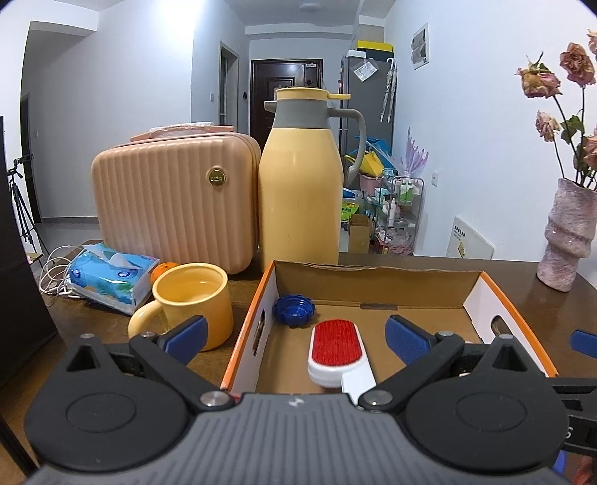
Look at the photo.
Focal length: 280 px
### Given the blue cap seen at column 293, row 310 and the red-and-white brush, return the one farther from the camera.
The blue cap.

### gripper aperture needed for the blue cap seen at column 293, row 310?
Close to 54 millimeters.

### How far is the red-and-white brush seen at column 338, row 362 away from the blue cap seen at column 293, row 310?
147 millimeters

